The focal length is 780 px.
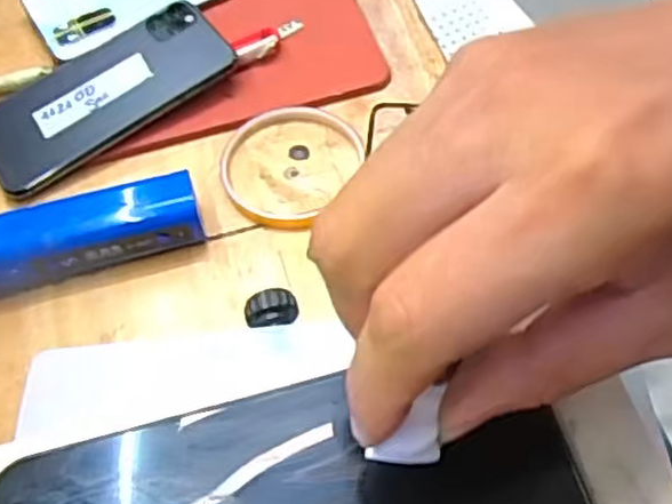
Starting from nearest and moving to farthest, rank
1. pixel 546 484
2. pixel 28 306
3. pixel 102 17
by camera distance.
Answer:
1. pixel 546 484
2. pixel 28 306
3. pixel 102 17

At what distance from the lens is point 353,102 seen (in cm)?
47.5

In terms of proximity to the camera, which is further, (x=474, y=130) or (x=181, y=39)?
(x=181, y=39)

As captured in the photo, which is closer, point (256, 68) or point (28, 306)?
point (28, 306)

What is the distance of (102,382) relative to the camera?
237 millimetres

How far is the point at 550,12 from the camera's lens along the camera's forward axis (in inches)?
59.17

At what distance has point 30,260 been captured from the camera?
0.39m

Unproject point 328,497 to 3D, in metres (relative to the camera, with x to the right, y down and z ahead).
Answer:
(-0.002, 0.067, 0.213)

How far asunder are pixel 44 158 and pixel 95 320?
0.11 metres

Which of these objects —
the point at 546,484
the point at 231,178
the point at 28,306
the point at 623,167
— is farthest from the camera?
the point at 231,178

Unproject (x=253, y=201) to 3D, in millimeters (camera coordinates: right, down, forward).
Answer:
(-47, -28, 437)

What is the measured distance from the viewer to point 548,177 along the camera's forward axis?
0.458 ft

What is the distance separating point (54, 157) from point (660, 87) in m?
0.37

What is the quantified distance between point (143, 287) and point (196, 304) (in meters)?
0.03

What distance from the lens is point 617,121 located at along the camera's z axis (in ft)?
0.46

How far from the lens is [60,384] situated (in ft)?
0.78

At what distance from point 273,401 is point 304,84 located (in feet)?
0.95

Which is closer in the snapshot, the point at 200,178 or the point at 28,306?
the point at 28,306

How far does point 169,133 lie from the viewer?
45.9 cm

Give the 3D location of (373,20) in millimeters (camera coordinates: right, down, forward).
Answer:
(25, -154, 514)

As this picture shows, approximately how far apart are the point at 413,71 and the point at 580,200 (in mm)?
367

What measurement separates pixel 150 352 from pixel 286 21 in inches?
13.06

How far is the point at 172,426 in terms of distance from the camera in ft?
0.74
